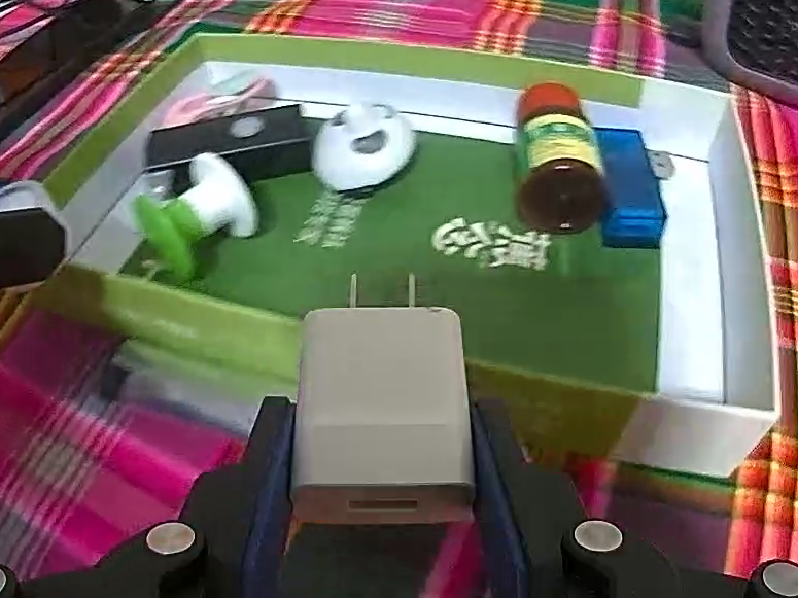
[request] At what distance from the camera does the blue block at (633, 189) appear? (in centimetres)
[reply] 20.8 cm.
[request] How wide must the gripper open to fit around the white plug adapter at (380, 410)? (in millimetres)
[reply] 31 mm.
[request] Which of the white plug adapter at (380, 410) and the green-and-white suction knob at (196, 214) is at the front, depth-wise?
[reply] The white plug adapter.
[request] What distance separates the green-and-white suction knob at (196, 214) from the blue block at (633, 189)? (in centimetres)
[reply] 15.0 cm.
